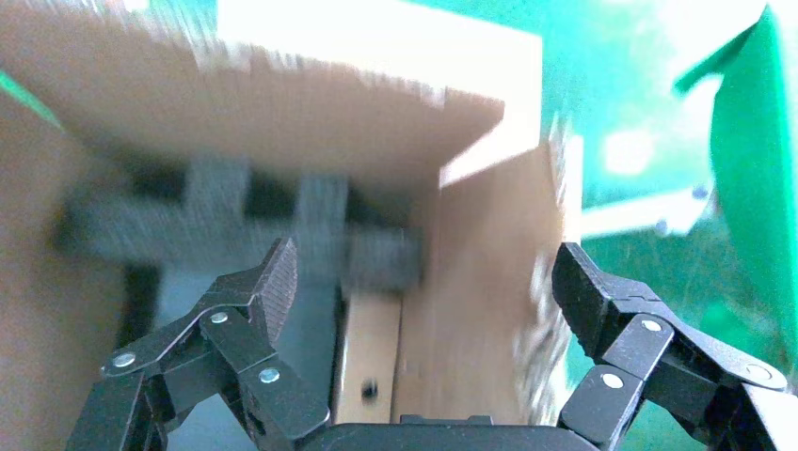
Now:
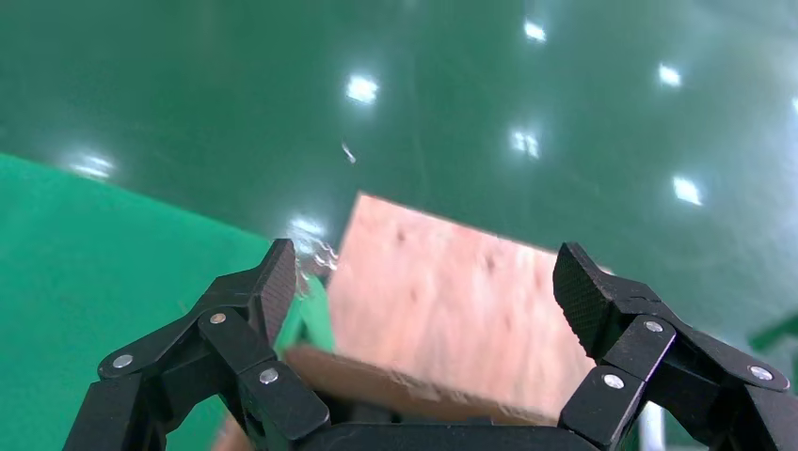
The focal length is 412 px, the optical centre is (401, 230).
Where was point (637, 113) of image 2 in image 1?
out of view
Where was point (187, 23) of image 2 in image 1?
out of view
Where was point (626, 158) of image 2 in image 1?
out of view
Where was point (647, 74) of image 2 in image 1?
out of view
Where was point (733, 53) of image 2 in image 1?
out of view
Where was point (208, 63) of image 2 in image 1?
out of view
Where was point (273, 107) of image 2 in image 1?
out of view
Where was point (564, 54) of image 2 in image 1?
out of view
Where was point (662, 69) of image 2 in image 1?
out of view
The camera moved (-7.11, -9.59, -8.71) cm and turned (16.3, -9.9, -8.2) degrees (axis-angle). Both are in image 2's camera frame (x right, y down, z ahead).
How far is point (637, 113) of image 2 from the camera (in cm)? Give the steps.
Same point in image 1: out of view, so can't triangulate
Depth ≈ 67.6 cm
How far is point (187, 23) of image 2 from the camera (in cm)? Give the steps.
Same point in image 1: out of view, so can't triangulate
Depth ≈ 60.3 cm
